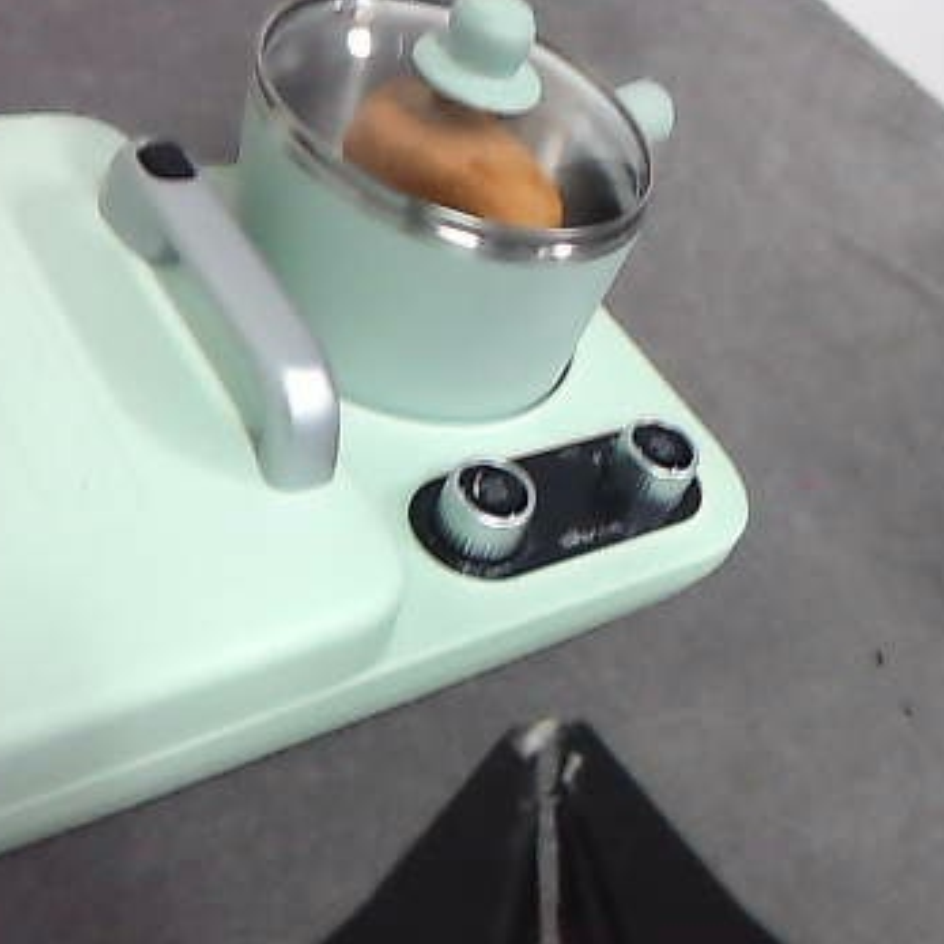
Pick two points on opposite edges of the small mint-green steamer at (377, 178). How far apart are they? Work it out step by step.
Real size ≈ 14.4 cm
Opposite edges: (243, 137), (625, 256)
Size in the image = √((625 − 243)² + (256 − 137)²) = 400 px
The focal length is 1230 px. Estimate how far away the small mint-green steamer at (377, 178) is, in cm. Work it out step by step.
Depth = focal length × real size ÷ size in the image = 1230 × 14.4 ÷ 400 = 44.3 cm
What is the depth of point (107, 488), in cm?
36.3
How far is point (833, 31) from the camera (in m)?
1.075
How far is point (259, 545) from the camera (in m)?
0.368
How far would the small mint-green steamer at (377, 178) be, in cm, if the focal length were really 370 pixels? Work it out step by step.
Depth = focal length × real size ÷ size in the image = 370 × 14.4 ÷ 400 = 13.3 cm
